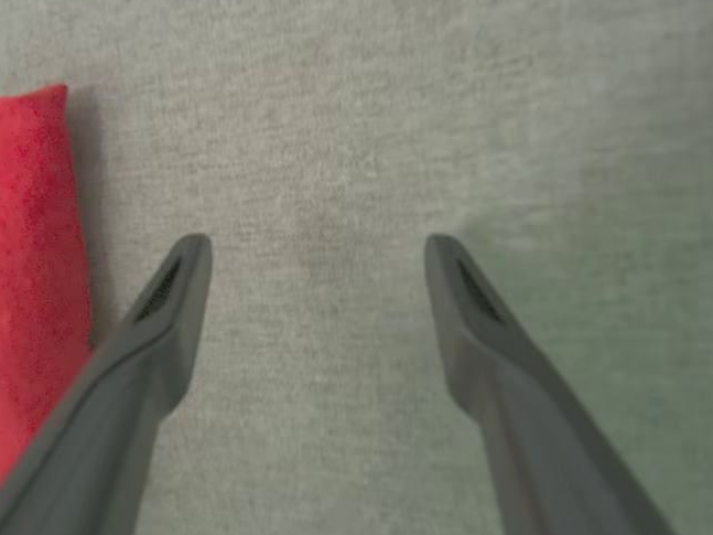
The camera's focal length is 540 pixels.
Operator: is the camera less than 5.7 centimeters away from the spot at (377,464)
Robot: No.
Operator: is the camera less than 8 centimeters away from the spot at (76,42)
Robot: No.
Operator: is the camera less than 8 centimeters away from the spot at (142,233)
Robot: No.
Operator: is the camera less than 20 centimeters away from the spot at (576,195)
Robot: Yes.
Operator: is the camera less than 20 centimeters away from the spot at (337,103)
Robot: Yes.
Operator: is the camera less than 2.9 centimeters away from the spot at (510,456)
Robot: No.
